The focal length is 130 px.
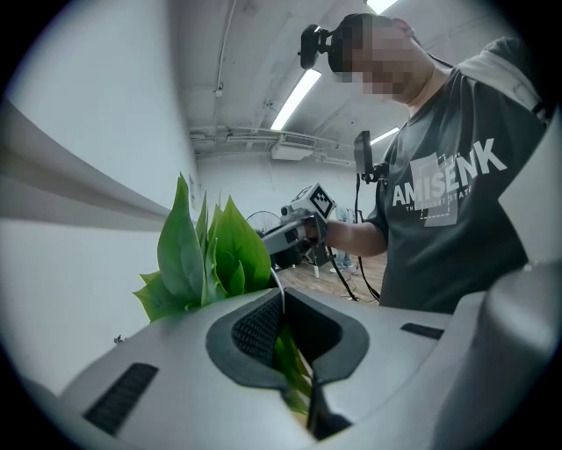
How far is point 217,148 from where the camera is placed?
2.774 metres

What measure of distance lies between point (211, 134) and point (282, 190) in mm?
2139

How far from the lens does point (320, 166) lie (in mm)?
3993

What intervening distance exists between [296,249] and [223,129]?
3.067 m

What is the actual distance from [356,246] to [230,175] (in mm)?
3290

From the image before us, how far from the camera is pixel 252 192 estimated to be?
3.154 metres

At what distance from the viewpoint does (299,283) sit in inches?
91.95

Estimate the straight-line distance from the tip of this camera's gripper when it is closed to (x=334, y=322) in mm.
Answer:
56

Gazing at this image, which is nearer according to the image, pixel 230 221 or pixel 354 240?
pixel 230 221

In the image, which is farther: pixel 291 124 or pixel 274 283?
pixel 291 124

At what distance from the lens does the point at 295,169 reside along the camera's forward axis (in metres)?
3.665

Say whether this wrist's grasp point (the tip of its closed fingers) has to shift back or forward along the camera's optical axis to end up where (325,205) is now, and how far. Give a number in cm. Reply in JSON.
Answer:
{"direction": "forward", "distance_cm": 14.9}

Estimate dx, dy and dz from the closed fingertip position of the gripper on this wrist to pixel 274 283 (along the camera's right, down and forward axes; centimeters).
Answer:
(-1.5, 0.0, 0.6)

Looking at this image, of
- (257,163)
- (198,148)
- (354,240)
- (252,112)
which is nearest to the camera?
(354,240)

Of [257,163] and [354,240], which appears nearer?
[354,240]

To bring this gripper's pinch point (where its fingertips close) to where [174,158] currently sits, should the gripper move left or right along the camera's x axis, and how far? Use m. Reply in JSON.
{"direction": "left", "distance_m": 1.467}

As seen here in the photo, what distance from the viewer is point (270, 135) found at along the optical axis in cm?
273.2

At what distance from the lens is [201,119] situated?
5.772 ft

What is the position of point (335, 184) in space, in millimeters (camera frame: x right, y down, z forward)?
(1764, -1382, 4140)

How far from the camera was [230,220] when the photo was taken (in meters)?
0.113

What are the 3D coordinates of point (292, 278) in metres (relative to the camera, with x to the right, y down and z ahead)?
(0.218, 1.076, 2.582)

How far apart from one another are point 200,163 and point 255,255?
3612 mm

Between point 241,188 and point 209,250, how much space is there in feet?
10.619

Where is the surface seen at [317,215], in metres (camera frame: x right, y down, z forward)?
(0.065, -0.018, 0.238)

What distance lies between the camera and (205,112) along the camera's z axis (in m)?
1.658

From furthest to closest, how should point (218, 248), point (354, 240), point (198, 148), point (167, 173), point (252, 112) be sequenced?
point (198, 148)
point (252, 112)
point (167, 173)
point (354, 240)
point (218, 248)

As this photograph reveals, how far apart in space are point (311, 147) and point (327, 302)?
3685 mm
